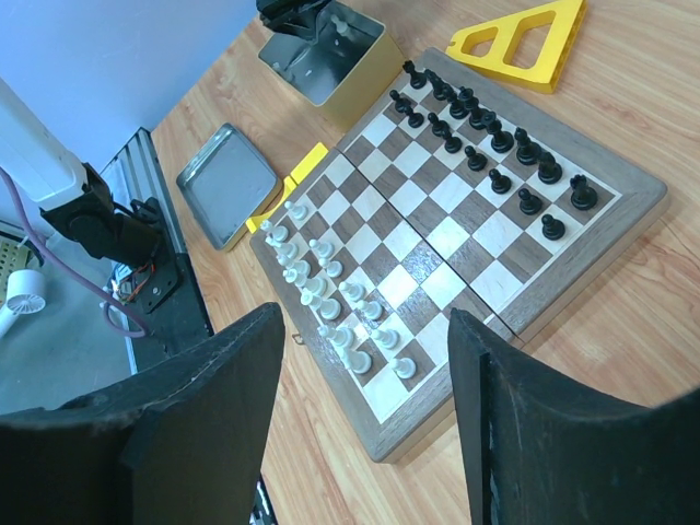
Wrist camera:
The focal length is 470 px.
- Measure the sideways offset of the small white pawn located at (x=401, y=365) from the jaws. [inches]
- right 0.8 in
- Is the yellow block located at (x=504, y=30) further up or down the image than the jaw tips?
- up
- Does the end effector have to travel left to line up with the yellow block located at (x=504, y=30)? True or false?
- false
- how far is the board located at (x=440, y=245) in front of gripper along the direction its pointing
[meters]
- 0.177 m
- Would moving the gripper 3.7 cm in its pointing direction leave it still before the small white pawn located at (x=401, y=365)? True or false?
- true
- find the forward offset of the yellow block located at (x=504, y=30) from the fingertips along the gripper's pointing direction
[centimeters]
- 38.1 cm
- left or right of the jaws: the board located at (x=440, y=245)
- right
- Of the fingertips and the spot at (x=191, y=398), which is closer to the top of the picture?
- the fingertips
